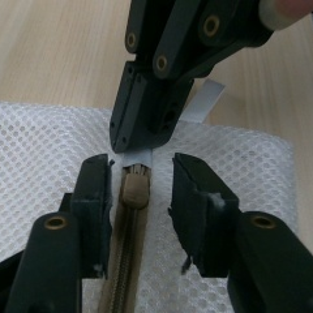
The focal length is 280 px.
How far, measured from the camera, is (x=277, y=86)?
0.179 metres

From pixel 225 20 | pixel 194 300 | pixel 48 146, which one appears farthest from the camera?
pixel 48 146

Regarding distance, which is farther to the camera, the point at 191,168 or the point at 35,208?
the point at 35,208

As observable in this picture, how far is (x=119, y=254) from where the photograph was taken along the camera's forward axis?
114mm

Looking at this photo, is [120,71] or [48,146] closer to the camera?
[48,146]

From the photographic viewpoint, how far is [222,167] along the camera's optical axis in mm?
135

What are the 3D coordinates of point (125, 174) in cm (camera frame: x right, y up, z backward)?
(-1.4, -0.8, -12.9)

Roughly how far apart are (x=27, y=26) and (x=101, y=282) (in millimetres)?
162

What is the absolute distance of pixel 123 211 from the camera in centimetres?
12.2

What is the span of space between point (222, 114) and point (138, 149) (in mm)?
58

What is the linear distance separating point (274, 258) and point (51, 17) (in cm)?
19.3

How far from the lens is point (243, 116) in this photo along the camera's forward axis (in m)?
0.163

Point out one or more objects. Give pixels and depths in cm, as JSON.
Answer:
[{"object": "beige zipper tape", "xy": [123, 260], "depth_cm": 11.3}, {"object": "beige plastic zipper slider", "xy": [135, 189], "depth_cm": 12.5}]

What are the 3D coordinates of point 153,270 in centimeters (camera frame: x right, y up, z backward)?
(-0.2, -4.4, -11.1)

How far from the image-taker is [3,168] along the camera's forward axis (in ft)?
0.402

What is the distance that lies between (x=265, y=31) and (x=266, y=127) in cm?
8.5

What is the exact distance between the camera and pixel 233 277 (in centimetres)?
6.8

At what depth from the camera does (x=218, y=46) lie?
83 millimetres
